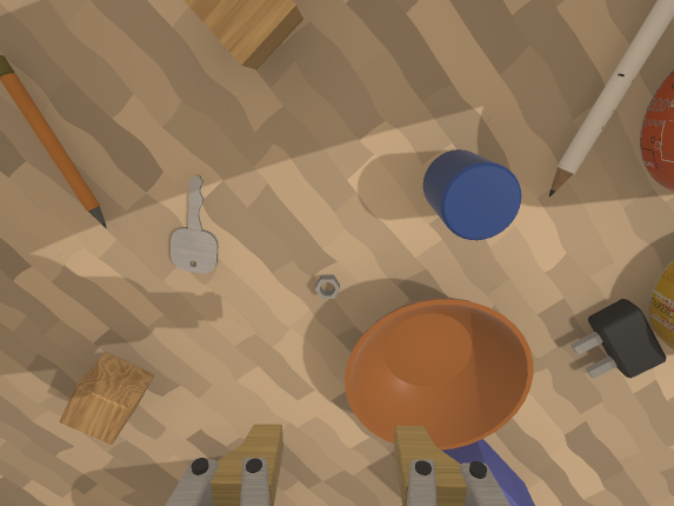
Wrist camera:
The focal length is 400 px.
In this photo, of the nut at (x=324, y=292) and the cube at (x=245, y=17), the more distant one is the nut.
By my estimate, the block at (x=106, y=398) is twenty-three centimetres from the camera.
Between the cylinder at (x=472, y=194) and the plug at (x=621, y=340), the more distant from the lens is the plug.
Of the bowl at (x=439, y=372) and the pen at (x=46, y=134), the more remote from the camera is the bowl.
Relative to the camera, the point at (x=35, y=270) sits at a depth of twenty-four centimetres.
